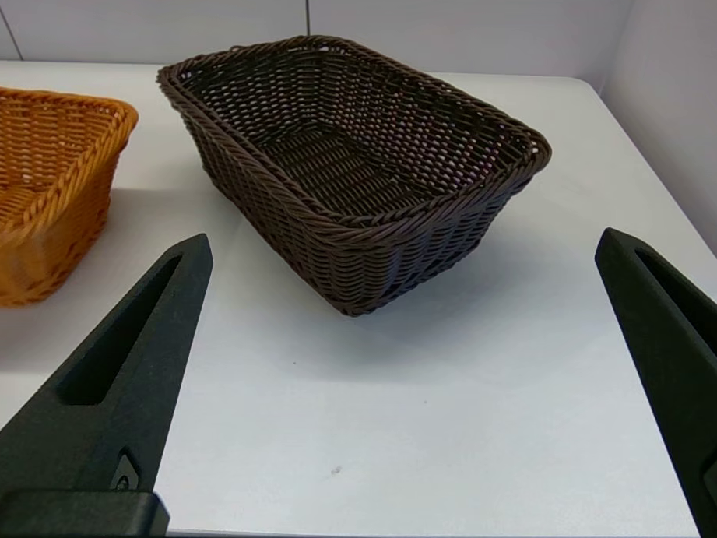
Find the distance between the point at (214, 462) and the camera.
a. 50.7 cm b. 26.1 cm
b. 26.1 cm
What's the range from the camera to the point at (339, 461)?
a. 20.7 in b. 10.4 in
b. 10.4 in
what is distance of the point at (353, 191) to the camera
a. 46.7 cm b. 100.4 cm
a. 46.7 cm
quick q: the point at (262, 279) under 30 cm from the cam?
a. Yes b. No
b. No
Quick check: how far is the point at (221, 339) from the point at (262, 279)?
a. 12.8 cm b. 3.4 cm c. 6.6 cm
c. 6.6 cm
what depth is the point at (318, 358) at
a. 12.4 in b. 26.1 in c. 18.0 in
a. 12.4 in
